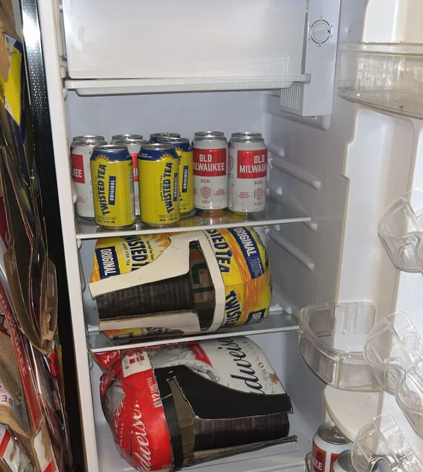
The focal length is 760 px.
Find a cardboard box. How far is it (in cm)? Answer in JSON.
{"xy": [182, 281], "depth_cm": 115.4}
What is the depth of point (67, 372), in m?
1.17
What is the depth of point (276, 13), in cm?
103.7
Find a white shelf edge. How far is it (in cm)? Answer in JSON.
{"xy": [180, 84], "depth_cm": 103.1}
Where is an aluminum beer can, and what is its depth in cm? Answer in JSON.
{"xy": [113, 186], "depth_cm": 108.0}
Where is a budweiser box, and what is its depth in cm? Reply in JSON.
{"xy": [192, 402], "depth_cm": 115.6}
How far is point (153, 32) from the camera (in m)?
1.01
